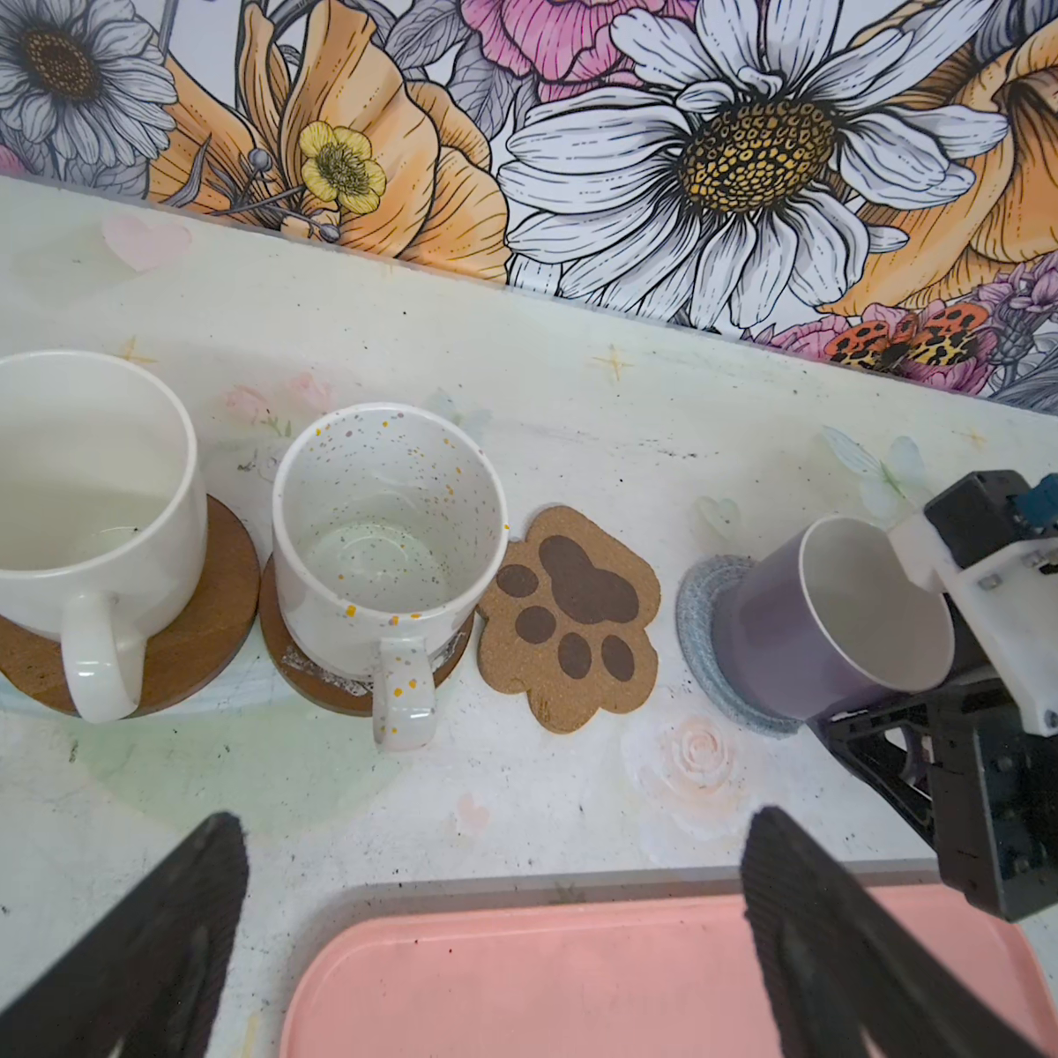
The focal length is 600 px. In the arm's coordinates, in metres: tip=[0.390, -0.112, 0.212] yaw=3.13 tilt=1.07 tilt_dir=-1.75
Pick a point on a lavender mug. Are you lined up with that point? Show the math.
Lavender mug: at (801, 640)
Where the gripper would land if it went straight down: (363, 902)
Error right in the image ≈ 0.190 m
Error up in the image ≈ 0.097 m
Image right, in the arm's axes = (cos(yaw), sin(yaw)) = (cos(3.13), sin(3.13)) = (-1.000, 0.012)
Image up, in the arm's axes = (-sin(yaw), cos(yaw)) = (-0.012, -1.000)
Move = error right * image right + error up * image up = 0.190 * (-1.000, 0.012) + 0.097 * (-0.012, -1.000) = (-0.191, -0.095) m
Target = tip + move = (0.390, -0.112) + (-0.191, -0.095) = (0.199, -0.207) m
Distance to move = sqrt((-0.191)^2 + (-0.095)^2) = 0.213 m
Lined up (within 0.02 m)? 0.213 >= 0.02, so no
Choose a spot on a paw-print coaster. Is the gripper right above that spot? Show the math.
Paw-print coaster: at (568, 613)
Where the gripper would land if it went straight down: (363, 902)
Error right in the image ≈ 0.099 m
Error up in the image ≈ 0.131 m
Image right, in the arm's axes = (cos(yaw), sin(yaw)) = (cos(3.13), sin(3.13)) = (-1.000, 0.012)
Image up, in the arm's axes = (-sin(yaw), cos(yaw)) = (-0.012, -1.000)
Move = error right * image right + error up * image up = 0.099 * (-1.000, 0.012) + 0.131 * (-0.012, -1.000) = (-0.101, -0.130) m
Target = tip + move = (0.390, -0.112) + (-0.101, -0.130) = (0.289, -0.242) m
Distance to move = sqrt((-0.101)^2 + (-0.130)^2) = 0.165 m
Lined up (within 0.02 m)? 0.165 >= 0.02, so no
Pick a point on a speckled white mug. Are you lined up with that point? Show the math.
Speckled white mug: at (388, 540)
Where the gripper would land if it went straight down: (363, 902)
Error right in the image ≈ -0.007 m (measured parallel to the ground, though from here the point appears right of the landing spot)
Error up in the image ≈ 0.150 m
Image right, in the arm's axes = (cos(yaw), sin(yaw)) = (cos(3.13), sin(3.13)) = (-1.000, 0.012)
Image up, in the arm's axes = (-sin(yaw), cos(yaw)) = (-0.012, -1.000)
Move = error right * image right + error up * image up = -0.007 * (-1.000, 0.012) + 0.150 * (-0.012, -1.000) = (0.005, -0.150) m
Target = tip + move = (0.390, -0.112) + (0.005, -0.150) = (0.395, -0.262) m
Distance to move = sqrt(0.005^2 + (-0.150)^2) = 0.150 m
Lined up (within 0.02 m)? 0.150 >= 0.02, so no
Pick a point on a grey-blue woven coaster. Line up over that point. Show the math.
Grey-blue woven coaster: at (701, 605)
Where the gripper would land if it went straight down: (363, 902)
Error right in the image ≈ 0.187 m
Error up in the image ≈ 0.144 m
Image right, in the arm's axes = (cos(yaw), sin(yaw)) = (cos(3.13), sin(3.13)) = (-1.000, 0.012)
Image up, in the arm's axes = (-sin(yaw), cos(yaw)) = (-0.012, -1.000)
Move = error right * image right + error up * image up = 0.187 * (-1.000, 0.012) + 0.144 * (-0.012, -1.000) = (-0.189, -0.142) m
Target = tip + move = (0.390, -0.112) + (-0.189, -0.142) = (0.201, -0.254) m
Distance to move = sqrt((-0.189)^2 + (-0.142)^2) = 0.236 m
Lined up to begin with (within 0.02 m)? 0.236 >= 0.02, so no
